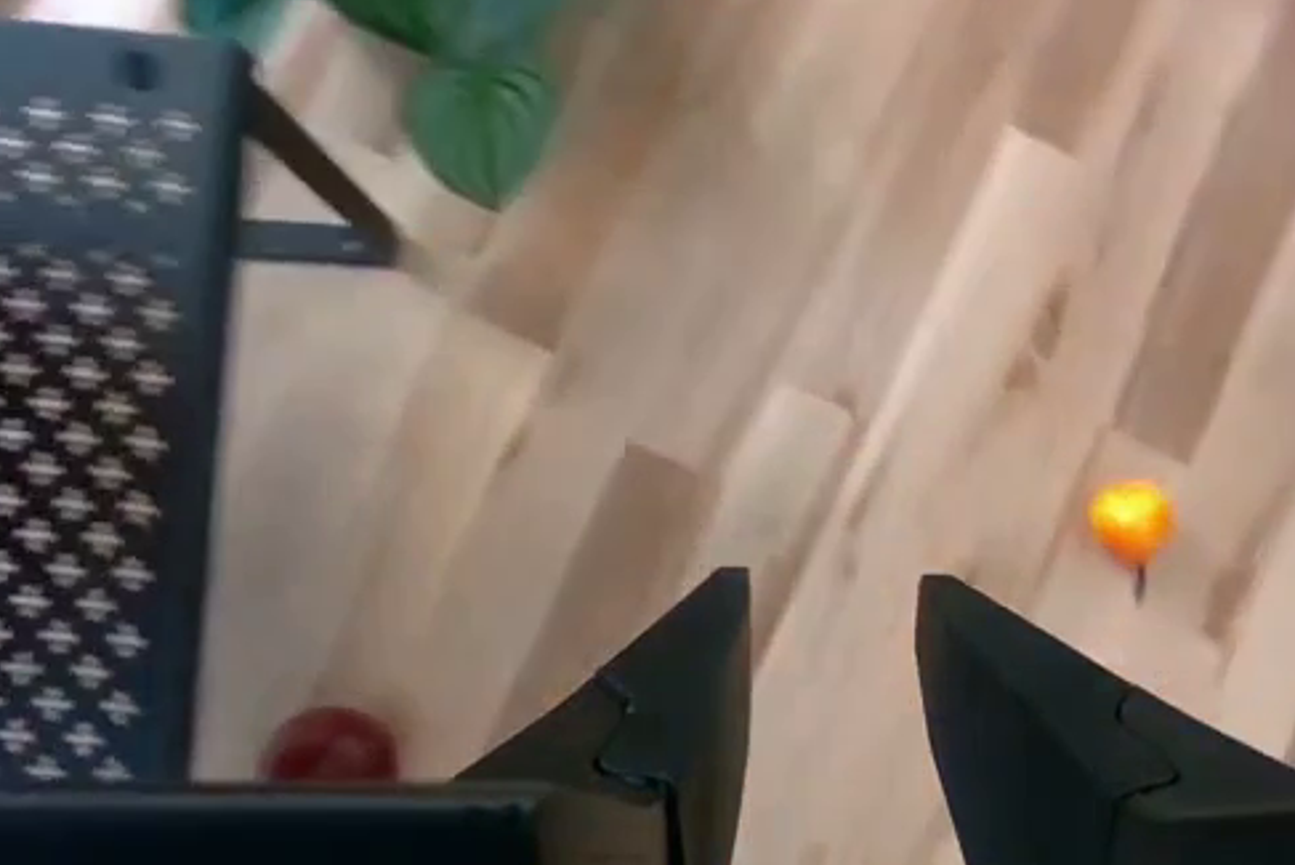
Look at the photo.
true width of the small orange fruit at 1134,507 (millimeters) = 31
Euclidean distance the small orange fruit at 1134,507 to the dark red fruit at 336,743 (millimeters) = 316
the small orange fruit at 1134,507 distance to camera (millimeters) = 341
